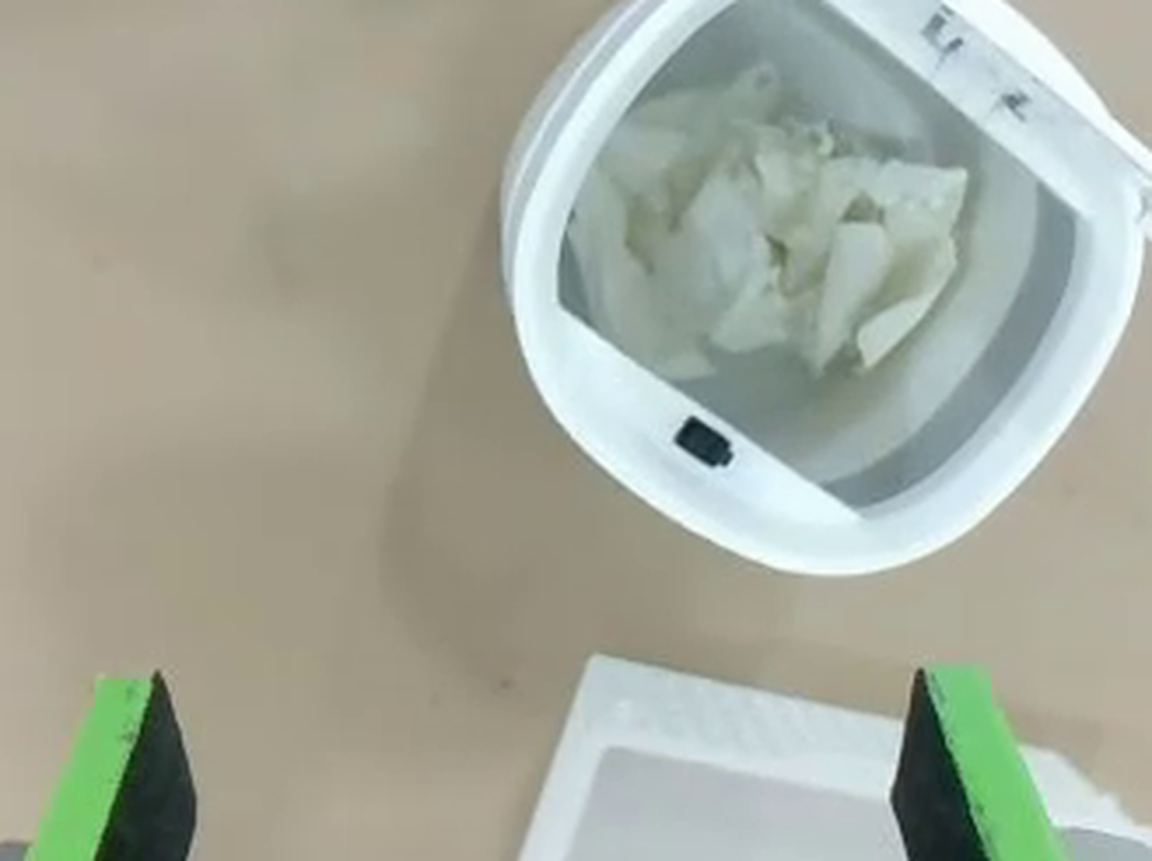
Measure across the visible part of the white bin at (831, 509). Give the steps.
Physical size ~ 13.4 cm
Edges: (648, 499), (1083, 77)
Size in pixels = sqrt((1083 - 648)**2 + (499 - 77)**2) = 606 px
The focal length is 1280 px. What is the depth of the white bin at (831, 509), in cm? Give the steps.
Distance = focal length * physical size / size in pixels = 1280 * 13.4 / 606 = 28.3 cm
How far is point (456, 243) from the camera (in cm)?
38.5
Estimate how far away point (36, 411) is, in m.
0.379
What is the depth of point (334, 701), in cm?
42.1
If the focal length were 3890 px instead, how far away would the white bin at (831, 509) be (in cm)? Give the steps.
Distance = focal length * physical size / size in pixels = 3890 * 13.4 / 606 = 86.0 cm
